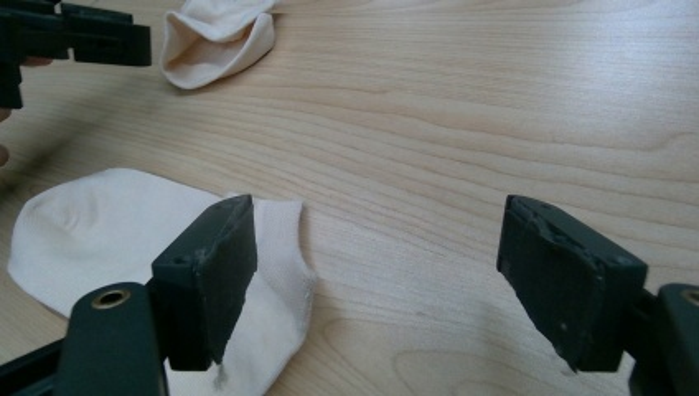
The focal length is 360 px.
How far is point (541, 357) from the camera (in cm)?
11.6
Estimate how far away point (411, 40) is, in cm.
22.5
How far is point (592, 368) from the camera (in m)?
0.069
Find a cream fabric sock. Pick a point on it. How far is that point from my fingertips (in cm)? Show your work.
Where the fingertips would meet: pixel (377, 218), depth ≈ 11.2 cm
Cream fabric sock: pixel (220, 32), depth ≈ 24.3 cm
Forward = object depth - fingertip depth = 24.3 - 11.2 = 13.1 cm
Right of the fingertips ≈ -9.6 cm
Down from the fingertips ≈ -11.9 cm
Distance = √(forward² + right² + down²) = √(13.1² + (-9.6)² + (-11.9)²) = 20.1 cm
